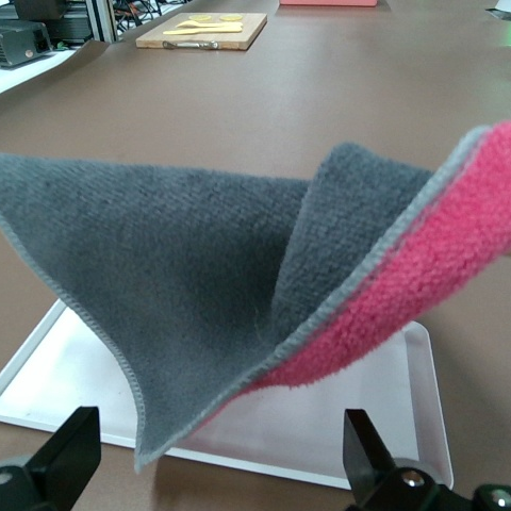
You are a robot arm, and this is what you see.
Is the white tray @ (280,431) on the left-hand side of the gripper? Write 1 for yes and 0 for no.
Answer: 0
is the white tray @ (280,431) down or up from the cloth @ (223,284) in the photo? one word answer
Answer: down
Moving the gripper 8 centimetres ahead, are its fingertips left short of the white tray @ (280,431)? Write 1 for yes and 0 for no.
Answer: 0
